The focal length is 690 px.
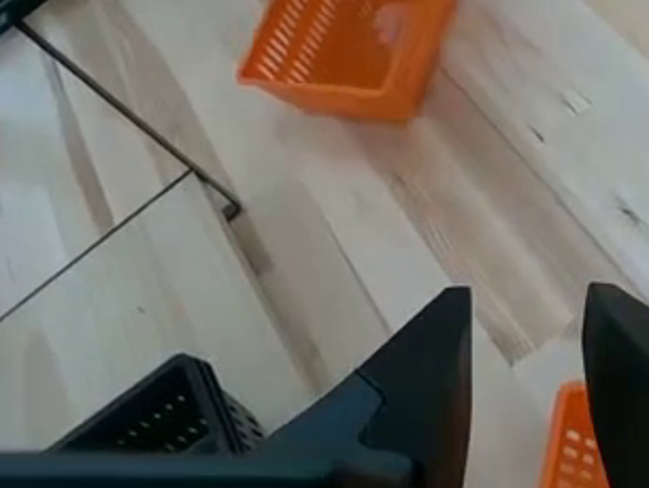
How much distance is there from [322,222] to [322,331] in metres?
0.07

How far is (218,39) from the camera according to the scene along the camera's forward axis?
580 mm

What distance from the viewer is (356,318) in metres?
0.42

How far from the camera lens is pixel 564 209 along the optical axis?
381 millimetres

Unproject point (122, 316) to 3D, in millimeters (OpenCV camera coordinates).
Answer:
(-117, 42, 451)

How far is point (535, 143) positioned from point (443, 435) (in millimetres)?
362

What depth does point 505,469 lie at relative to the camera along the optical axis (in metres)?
0.35

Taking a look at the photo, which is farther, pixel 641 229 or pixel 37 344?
pixel 37 344

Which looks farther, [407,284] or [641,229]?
[407,284]

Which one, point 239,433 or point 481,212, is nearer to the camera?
point 239,433

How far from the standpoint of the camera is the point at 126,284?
45.9cm

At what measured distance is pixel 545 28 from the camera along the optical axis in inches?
17.01

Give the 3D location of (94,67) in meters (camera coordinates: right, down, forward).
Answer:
(-0.193, -0.154, 0.641)

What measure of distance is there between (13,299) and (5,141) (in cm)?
16.1

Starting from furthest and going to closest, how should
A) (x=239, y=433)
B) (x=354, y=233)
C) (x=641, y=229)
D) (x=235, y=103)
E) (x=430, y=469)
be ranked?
1. (x=235, y=103)
2. (x=354, y=233)
3. (x=641, y=229)
4. (x=239, y=433)
5. (x=430, y=469)

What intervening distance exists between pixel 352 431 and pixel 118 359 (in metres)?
0.40

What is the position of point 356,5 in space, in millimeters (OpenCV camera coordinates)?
(25, -180, 522)

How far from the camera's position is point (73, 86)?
2.109ft

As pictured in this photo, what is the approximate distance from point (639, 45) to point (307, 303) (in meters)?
0.26

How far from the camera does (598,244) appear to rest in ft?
1.19

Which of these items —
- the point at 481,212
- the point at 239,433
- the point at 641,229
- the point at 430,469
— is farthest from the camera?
the point at 481,212

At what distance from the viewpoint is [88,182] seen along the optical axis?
1.913 ft

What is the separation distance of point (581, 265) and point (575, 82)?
122mm
